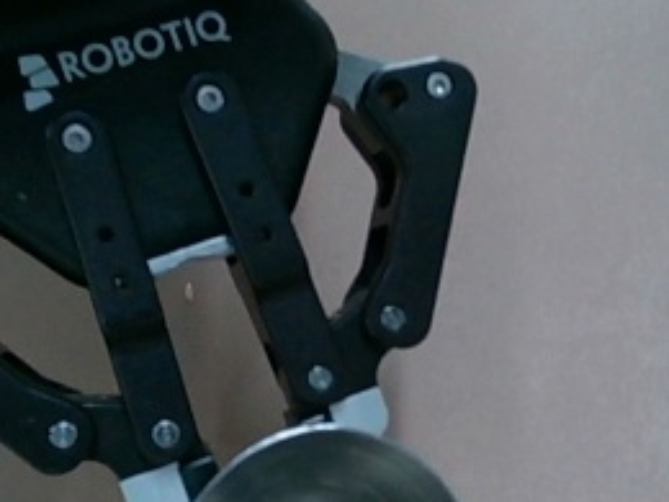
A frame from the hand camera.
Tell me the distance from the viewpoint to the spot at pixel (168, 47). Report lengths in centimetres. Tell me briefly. Along the camera's viewing axis, the spot at pixel (168, 47) is 17.7 centimetres out.
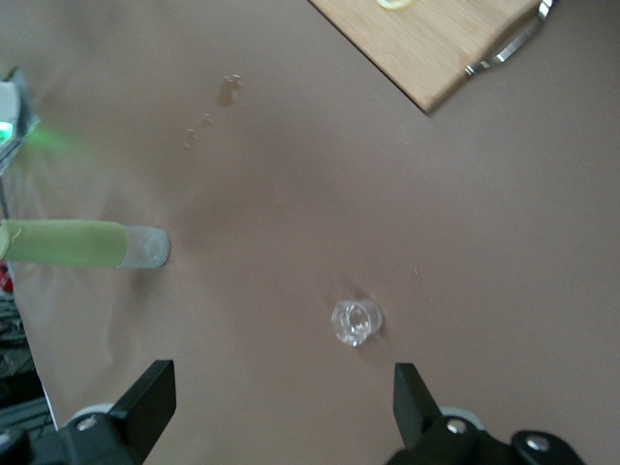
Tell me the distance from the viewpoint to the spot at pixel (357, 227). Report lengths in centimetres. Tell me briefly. Along the camera's viewing axis, the spot at pixel (357, 227) is 49.4 centimetres out.
